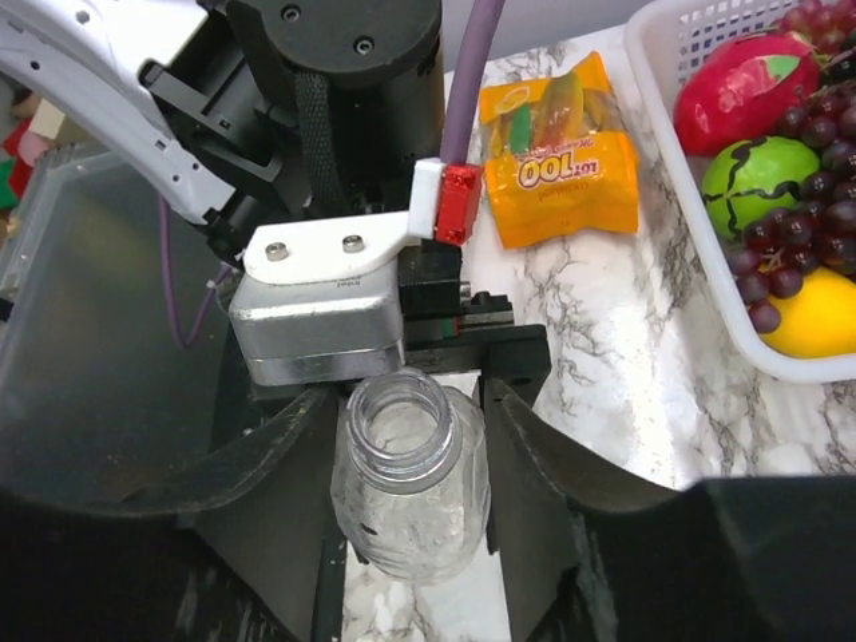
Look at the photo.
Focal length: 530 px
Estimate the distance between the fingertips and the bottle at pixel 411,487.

1.1 inches

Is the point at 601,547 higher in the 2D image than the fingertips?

no

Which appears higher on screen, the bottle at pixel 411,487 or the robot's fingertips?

the robot's fingertips

